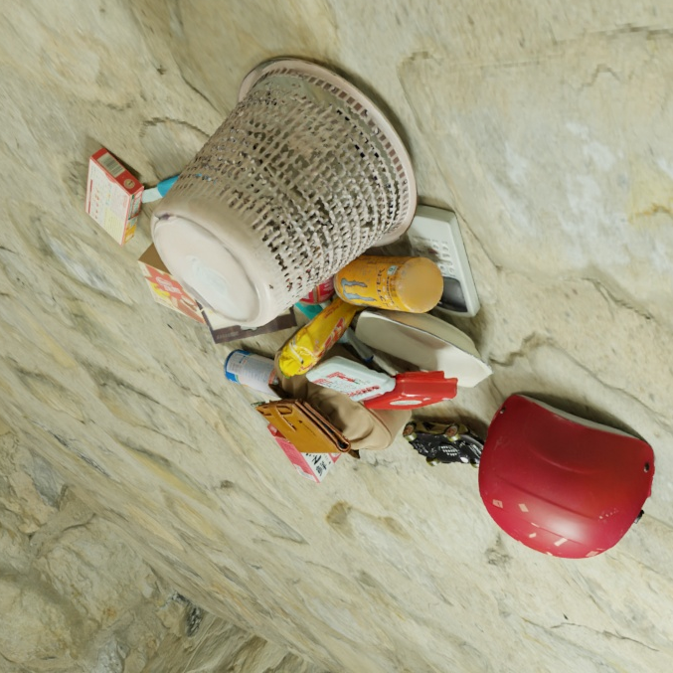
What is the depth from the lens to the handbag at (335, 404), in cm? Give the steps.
Edge pixels: (296, 375), (386, 448)
Physical size across the view ≈ 16.3 cm
Apparent size = sqrt((386 - 296)^2 + (448 - 375)^2) = 116 px
Focal length ≈ 910 px
Distance from the camera = focal length * physical size / apparent size = 910 * 16.3 / 116 = 127.9 cm
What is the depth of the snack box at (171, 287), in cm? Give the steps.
Edge pixels: (145, 249), (203, 323)
Physical size across the view ≈ 12.9 cm
Apparent size = sqrt((203 - 145)^2 + (323 - 249)^2) = 94 px
Distance from the camera = focal length * physical size / apparent size = 910 * 12.9 / 94 = 124.9 cm
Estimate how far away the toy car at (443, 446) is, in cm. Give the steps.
Edge pixels: (403, 437), (484, 441)
Physical size across the view ≈ 11.1 cm
Apparent size = sqrt((484 - 403)^2 + (441 - 437)^2) = 81 px
Distance from the camera = focal length * physical size / apparent size = 910 * 11.1 / 81 = 124.7 cm
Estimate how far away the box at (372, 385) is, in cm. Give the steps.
Edge pixels: (304, 375), (454, 397)
Physical size across the view ≈ 18.4 cm
Apparent size = sqrt((454 - 304)^2 + (397 - 375)^2) = 152 px
Distance from the camera = focal length * physical size / apparent size = 910 * 18.4 / 152 = 110.2 cm
